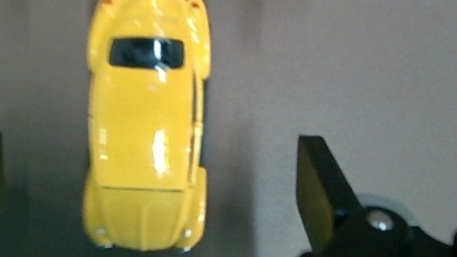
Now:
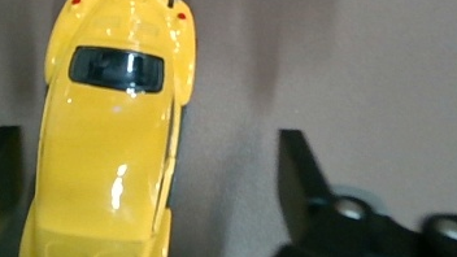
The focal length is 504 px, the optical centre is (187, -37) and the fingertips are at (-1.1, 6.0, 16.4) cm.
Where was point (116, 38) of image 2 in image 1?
[143, 28]
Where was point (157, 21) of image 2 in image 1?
[175, 11]
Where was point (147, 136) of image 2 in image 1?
[177, 106]
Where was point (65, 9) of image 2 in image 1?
[98, 9]
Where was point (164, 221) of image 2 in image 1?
[199, 177]
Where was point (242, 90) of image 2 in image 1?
[253, 63]
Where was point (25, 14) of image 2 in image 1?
[63, 16]
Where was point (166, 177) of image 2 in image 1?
[196, 138]
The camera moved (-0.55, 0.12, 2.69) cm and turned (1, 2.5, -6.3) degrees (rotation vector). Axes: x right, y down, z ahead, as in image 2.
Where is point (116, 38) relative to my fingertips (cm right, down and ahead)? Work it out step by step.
In image 1: (143, 28)
Lens distortion: small
With the camera's turn undone = (143, 28) rotated by (-1, -2.5, 6.3) degrees = (113, 31)
Parallax in y = 31 - 38 = -7 px, too small to triangulate
Depth by eye ≈ 14.4 cm
Right of the camera = (x - centre x) · depth / focal length = (116 - 187) · 14.4 / 504 = -2.0 cm
Down from the camera = (y - centre y) · depth / focal length = (38 - (-37)) · 14.4 / 504 = 2.1 cm
Offset = (right, down, depth) - fingertips = (-2.0, 2.1, 14.4) - (-1.1, 6.0, 16.4) = (-0.9, -3.9, -2.0) cm
Is that point where the fingertips would close? no
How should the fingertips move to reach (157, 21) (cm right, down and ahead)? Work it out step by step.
In image 1: (175, 11)
Lens distortion: small, but the point shifts too little to triangulate reliably
Depth by eye ≈ 15.1 cm
Right of the camera = (x - centre x) · depth / focal length = (157 - 187) · 15.1 / 504 = -0.9 cm
Down from the camera = (y - centre y) · depth / focal length = (21 - (-37)) · 15.1 / 504 = 1.7 cm
Offset = (right, down, depth) - fingertips = (-0.9, 1.7, 15.1) - (-1.1, 6.0, 16.4) = (0.2, -4.3, -1.3) cm
Is that point where the fingertips would close? no
